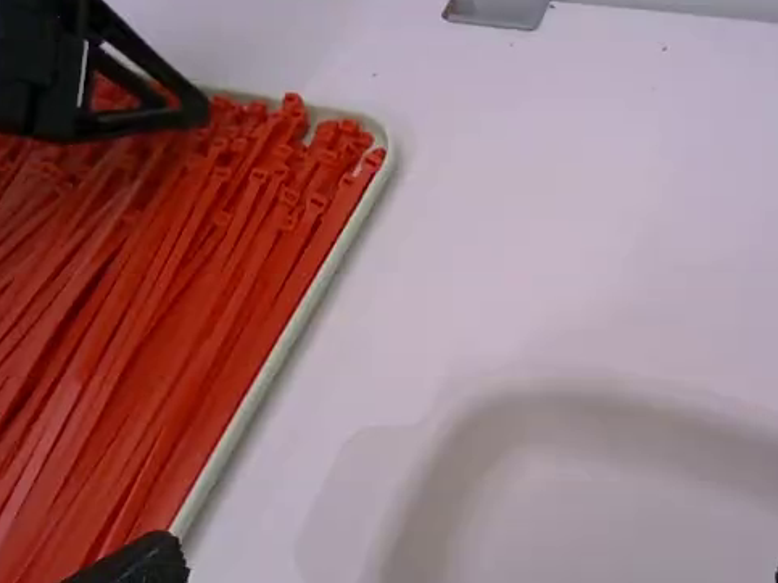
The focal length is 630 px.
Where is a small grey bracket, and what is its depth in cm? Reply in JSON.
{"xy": [516, 12], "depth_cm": 40.2}
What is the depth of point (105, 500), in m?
0.253
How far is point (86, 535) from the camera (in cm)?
24.7
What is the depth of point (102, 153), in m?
0.349
